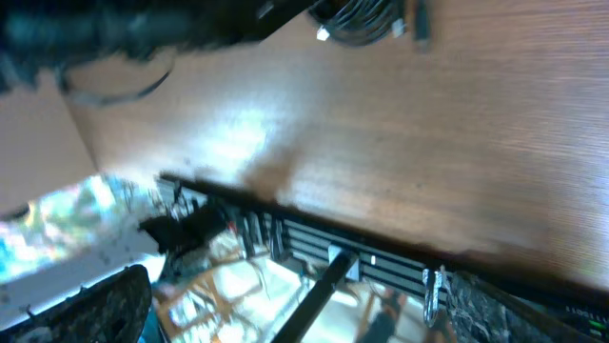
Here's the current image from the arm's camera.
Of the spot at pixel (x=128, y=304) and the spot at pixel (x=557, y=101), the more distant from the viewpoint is the spot at pixel (x=557, y=101).
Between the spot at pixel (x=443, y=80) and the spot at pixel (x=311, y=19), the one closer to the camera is the spot at pixel (x=443, y=80).
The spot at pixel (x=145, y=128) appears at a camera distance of sixty-two centimetres.
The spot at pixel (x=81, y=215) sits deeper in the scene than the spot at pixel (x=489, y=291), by two hundred twenty-nine centimetres.
